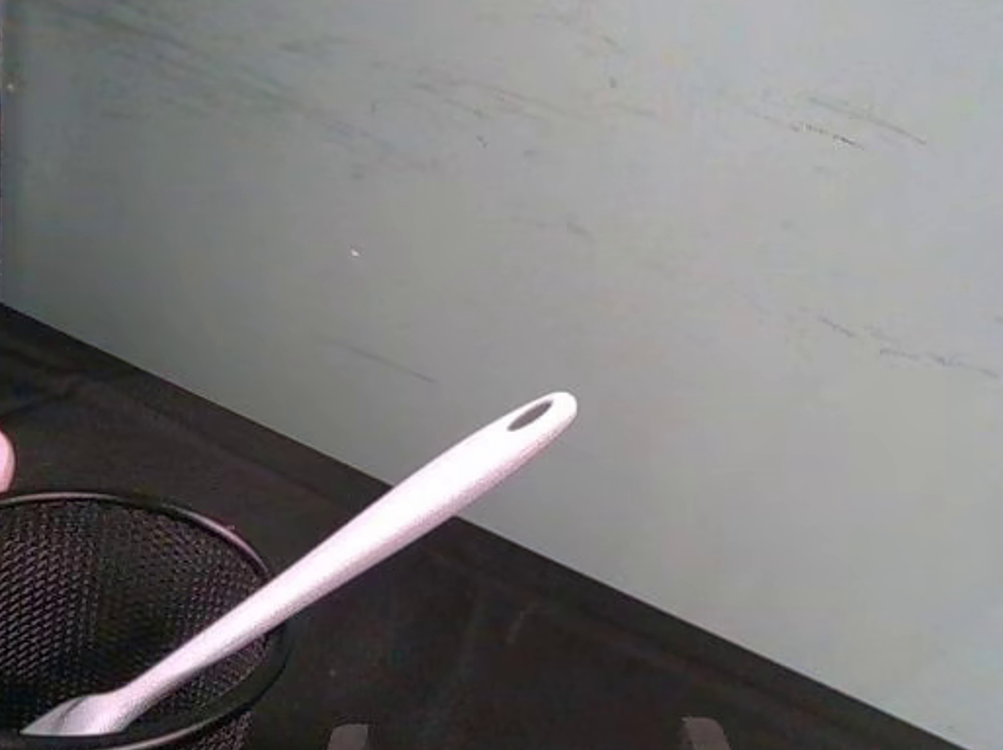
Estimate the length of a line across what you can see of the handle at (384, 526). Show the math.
Physical span ≈ 12.9 cm
Endpoints: (126, 706), (571, 398)
Apparent span = √((571 - 126)² + (706 - 398)²) = 541 px
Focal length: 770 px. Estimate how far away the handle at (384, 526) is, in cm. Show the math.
Depth = focal length · physical span / apparent span = 770 · 12.9 / 541 = 18.4 cm
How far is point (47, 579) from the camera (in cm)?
20.9
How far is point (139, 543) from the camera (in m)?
0.213
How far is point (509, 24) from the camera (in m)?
0.625
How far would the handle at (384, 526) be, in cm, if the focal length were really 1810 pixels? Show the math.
Depth = focal length · physical span / apparent span = 1810 · 12.9 / 541 = 43.2 cm
